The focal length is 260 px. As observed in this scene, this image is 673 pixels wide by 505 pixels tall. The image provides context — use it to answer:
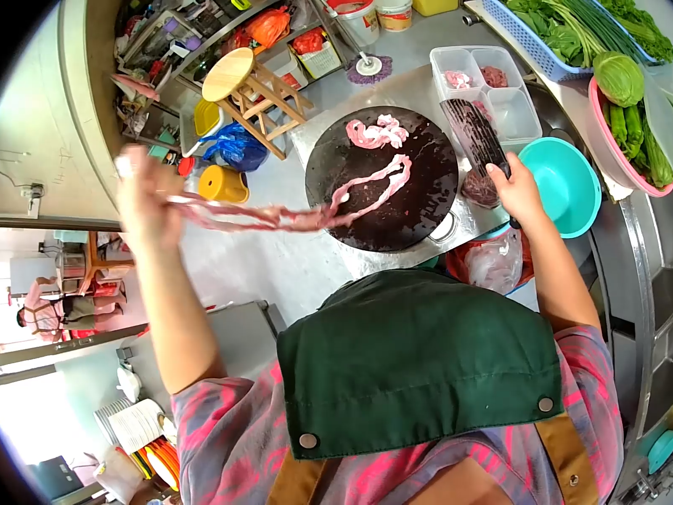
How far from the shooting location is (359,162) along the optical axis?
564 mm

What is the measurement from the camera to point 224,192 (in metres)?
1.434

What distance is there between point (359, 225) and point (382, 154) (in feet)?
0.549

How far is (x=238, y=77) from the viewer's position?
0.809m

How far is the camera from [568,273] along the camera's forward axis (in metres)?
0.246

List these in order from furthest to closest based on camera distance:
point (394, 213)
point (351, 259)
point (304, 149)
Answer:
point (351, 259) > point (304, 149) > point (394, 213)

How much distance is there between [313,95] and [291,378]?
1671mm

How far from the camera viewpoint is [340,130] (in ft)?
1.881

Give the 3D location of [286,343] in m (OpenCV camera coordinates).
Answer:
(-0.047, 0.083, 0.224)

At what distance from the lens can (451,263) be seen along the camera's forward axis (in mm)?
825

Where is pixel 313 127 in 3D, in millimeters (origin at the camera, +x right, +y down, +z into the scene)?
(-69, -335, 639)

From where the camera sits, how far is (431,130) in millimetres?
512

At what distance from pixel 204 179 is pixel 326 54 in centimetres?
105.0

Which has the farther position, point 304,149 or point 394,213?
point 304,149

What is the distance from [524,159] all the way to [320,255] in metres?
1.162

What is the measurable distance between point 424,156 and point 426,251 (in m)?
0.214

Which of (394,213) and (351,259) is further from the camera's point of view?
(351,259)

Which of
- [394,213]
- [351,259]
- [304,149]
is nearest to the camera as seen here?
[394,213]

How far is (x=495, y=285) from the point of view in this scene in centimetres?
73.4

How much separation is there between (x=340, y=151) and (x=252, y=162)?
1.090 m

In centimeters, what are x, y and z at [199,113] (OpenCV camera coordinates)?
(-108.0, -105.3, 156.7)

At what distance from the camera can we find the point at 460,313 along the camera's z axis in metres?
0.200

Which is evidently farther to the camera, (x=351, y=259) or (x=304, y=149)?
(x=351, y=259)
